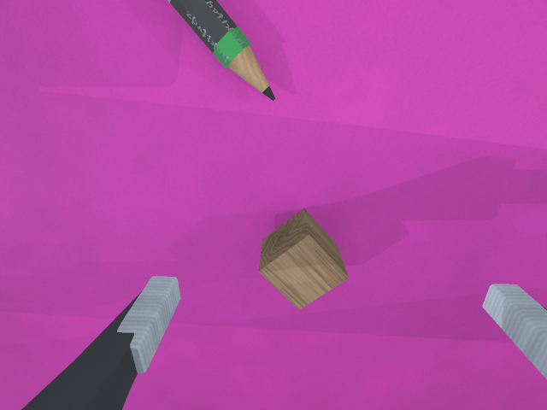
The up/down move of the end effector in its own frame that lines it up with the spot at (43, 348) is 2.5 inches down.
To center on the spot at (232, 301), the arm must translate left.
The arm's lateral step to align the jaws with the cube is 0.3 inches to the left.
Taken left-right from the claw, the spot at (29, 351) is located 5.7 inches to the left.
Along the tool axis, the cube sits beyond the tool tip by 0.3 inches.
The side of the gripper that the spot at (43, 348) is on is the left.
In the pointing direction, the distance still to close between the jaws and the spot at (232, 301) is 1.2 inches.
